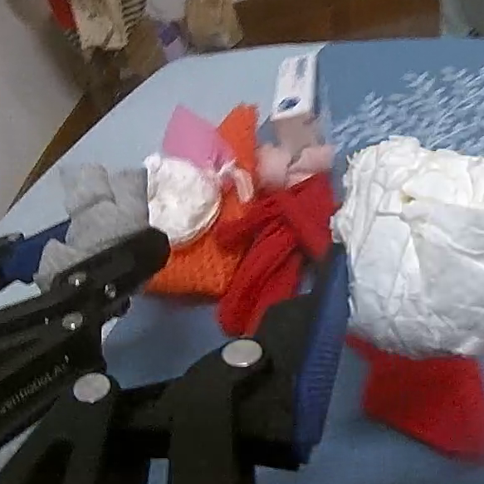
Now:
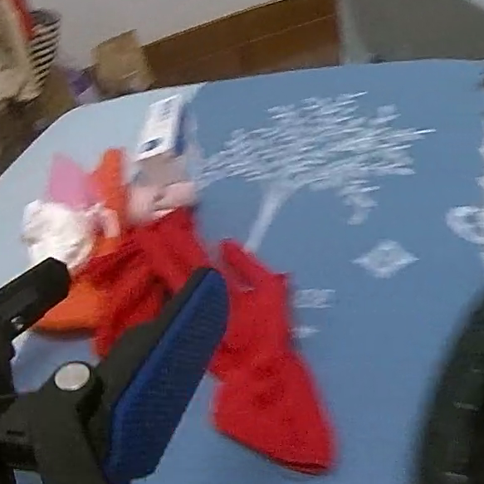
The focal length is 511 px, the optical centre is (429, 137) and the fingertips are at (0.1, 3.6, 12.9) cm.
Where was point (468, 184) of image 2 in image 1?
out of view
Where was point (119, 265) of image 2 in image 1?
[253, 230]
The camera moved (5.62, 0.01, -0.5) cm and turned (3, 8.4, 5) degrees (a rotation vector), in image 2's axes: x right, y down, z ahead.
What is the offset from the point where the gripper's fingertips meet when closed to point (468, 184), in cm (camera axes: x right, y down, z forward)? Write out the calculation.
Same point in image 1: out of view, so can't triangulate
Depth by eye ≈ 35.5 cm
Right of the camera = (x − centre x) × depth / focal length = (468 − 429) × 35.5 / 511 = 2.7 cm
Down from the camera = (y − centre y) × depth / focal length = (184 − 137) × 35.5 / 511 = 3.3 cm
Offset = (right, down, depth) − fingertips = (2.7, 3.3, 35.5) − (0.1, 3.6, 12.9) = (2.6, -0.3, 22.6) cm
Between the fingers? no
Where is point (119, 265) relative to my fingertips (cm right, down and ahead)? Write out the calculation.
Same point in image 1: (253, 230)
Lens distortion: too large to triangulate
Depth by eye ≈ 27.0 cm
Right of the camera ≈ -19.5 cm
Down from the camera ≈ 8.0 cm
Offset = (right, down, depth) − fingertips = (-19.5, 8.0, 27.0) − (0.1, 3.6, 12.9) = (-19.6, 4.4, 14.1) cm
Between the fingers? no
